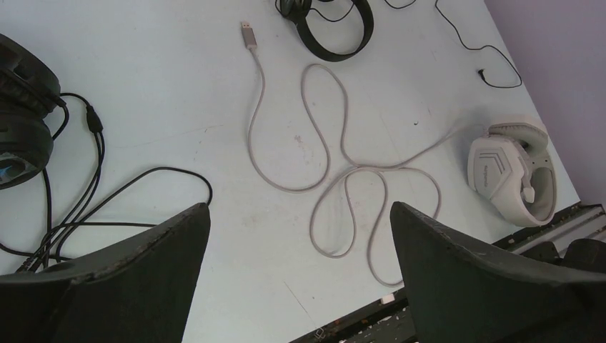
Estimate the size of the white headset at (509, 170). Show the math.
True span ≈ 18.5 cm
Endpoints: (501, 123), (520, 226)
Apparent span = √((520 - 501)² + (226 - 123)²) = 105 px
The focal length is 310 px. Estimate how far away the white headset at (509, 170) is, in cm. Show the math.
Depth = focal length · true span / apparent span = 310 · 18.5 / 105 = 54.6 cm
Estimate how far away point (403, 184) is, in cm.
52.7
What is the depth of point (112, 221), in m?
0.367
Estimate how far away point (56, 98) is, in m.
0.328
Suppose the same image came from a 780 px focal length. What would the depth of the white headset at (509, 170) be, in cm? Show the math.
Depth = focal length · true span / apparent span = 780 · 18.5 / 105 = 137.4 cm
